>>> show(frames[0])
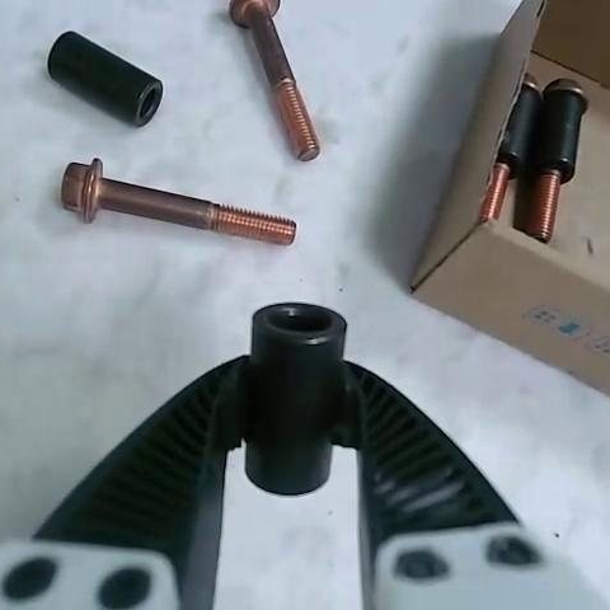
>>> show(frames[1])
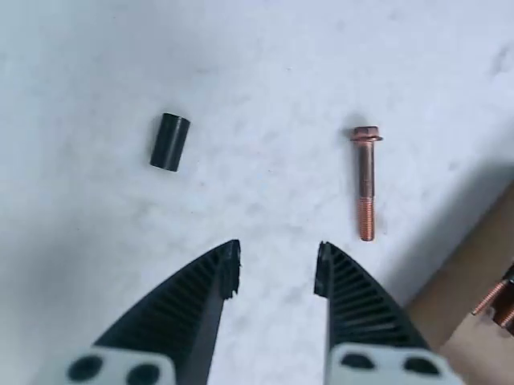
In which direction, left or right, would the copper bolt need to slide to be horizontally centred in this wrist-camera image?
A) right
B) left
B
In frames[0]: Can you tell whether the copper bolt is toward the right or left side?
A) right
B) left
B
